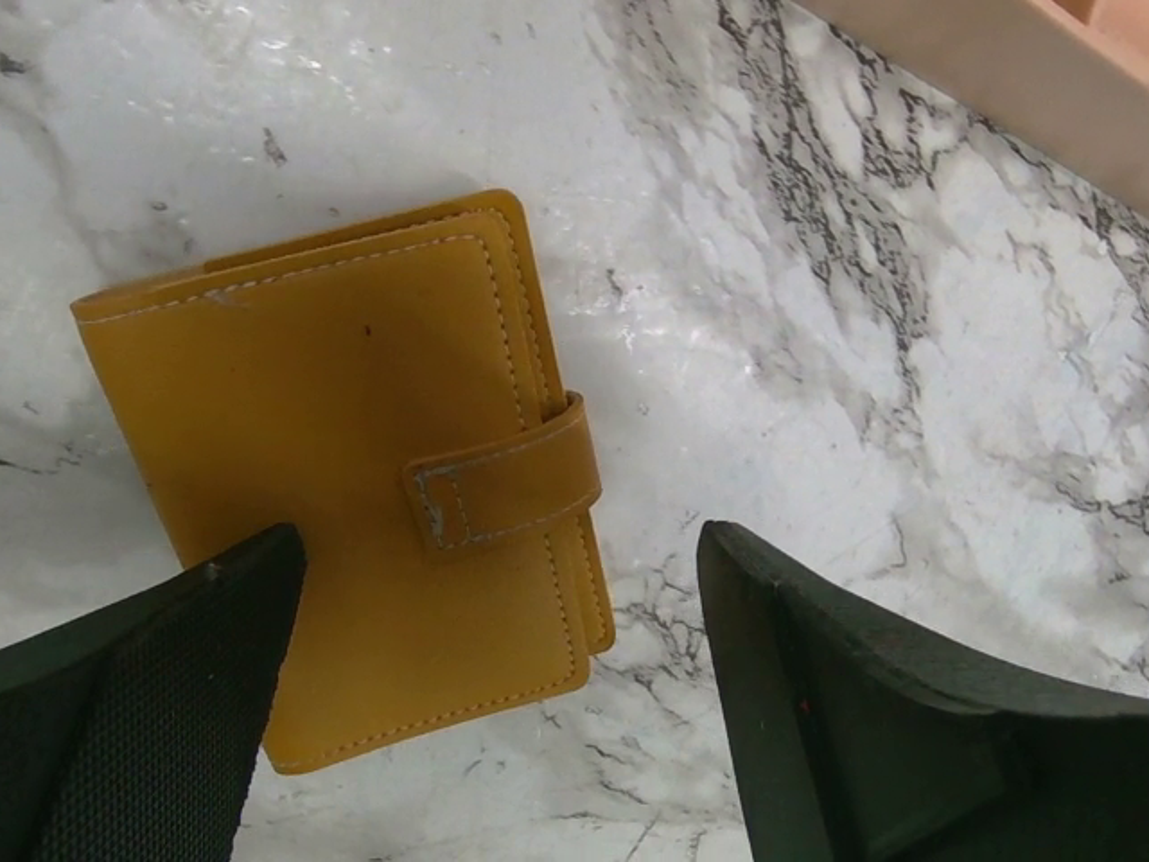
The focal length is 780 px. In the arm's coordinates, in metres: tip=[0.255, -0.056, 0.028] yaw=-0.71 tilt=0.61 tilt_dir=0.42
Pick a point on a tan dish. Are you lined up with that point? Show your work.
Tan dish: pixel (1140, 85)
Where the gripper would land, going straight down: (499, 537)
Gap right in the picture ≈ 0.111 m
Gap up in the picture ≈ 0.081 m
Picture right, in the arm's axes = (cos(yaw), sin(yaw)) = (cos(-0.71), sin(-0.71)) = (0.758, -0.652)
Picture up, in the arm's axes = (-sin(yaw), cos(yaw)) = (0.652, 0.758)
Move = gap right × picture right + gap up × picture up = 0.111 × (0.758, -0.652) + 0.081 × (0.652, 0.758) = (0.137, -0.011) m
Goal = tip + move = (0.255, -0.056) + (0.137, -0.011) = (0.392, -0.067) m
Length of the move = √(0.137² + (-0.011)²) = 0.137 m
Lined up (within 0.02 m)? 0.137 ≥ 0.02, so no
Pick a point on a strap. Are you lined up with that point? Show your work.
Strap: pixel (489, 492)
Where the gripper would land, going straight down: (499, 537)
Gap right in the picture ≈ -0.001 m
Gap up in the picture ≈ 0.009 m
Picture right, in the arm's axes = (cos(yaw), sin(yaw)) = (cos(-0.71), sin(-0.71)) = (0.758, -0.652)
Picture up, in the arm's axes = (-sin(yaw), cos(yaw)) = (0.652, 0.758)
Move = gap right × picture right + gap up × picture up = -0.001 × (0.758, -0.652) + 0.009 × (0.652, 0.758) = (0.005, 0.007) m
Goal = tip + move = (0.255, -0.056) + (0.005, 0.007) = (0.260, -0.049) m
Length of the move = √(0.005² + 0.007²) = 0.009 m
Lined up (within 0.02 m)? 0.009 < 0.02, so yes
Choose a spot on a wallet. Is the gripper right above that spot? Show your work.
Wallet: pixel (342, 403)
Where the gripper would land, going straight down: (499, 537)
Gap right in the picture ≈ -0.027 m
Gap up in the picture ≈ 0.028 m
Picture right, in the arm's axes = (cos(yaw), sin(yaw)) = (cos(-0.71), sin(-0.71)) = (0.758, -0.652)
Picture up, in the arm's axes = (-sin(yaw), cos(yaw)) = (0.652, 0.758)
Move = gap right × picture right + gap up × picture up = -0.027 × (0.758, -0.652) + 0.028 × (0.652, 0.758) = (-0.002, 0.039) m
Goal = tip + move = (0.255, -0.056) + (-0.002, 0.039) = (0.253, -0.017) m
Length of the move = √((-0.002)² + 0.039²) = 0.039 m
Lined up (within 0.02 m)? 0.039 ≥ 0.02, so no
